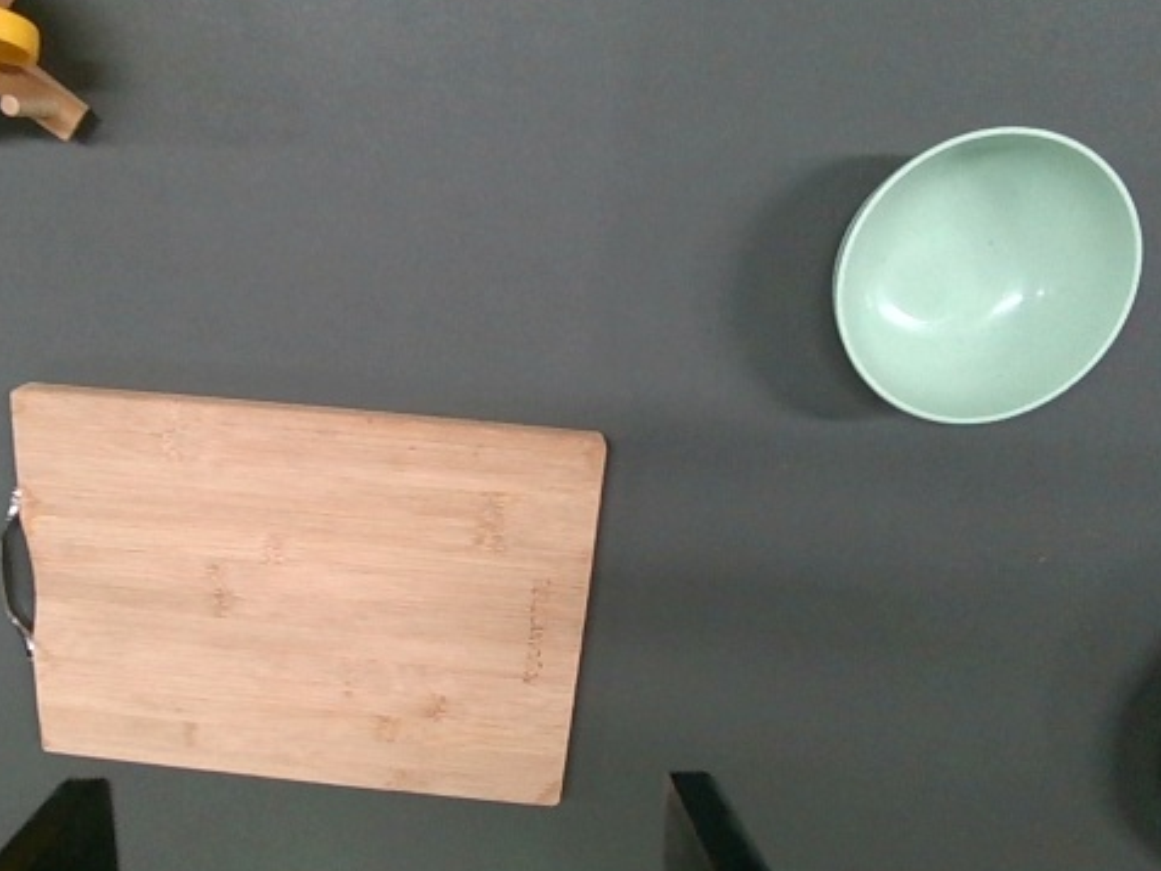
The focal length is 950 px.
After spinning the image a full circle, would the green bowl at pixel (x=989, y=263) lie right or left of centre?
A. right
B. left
A

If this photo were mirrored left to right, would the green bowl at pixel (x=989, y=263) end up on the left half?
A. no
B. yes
B

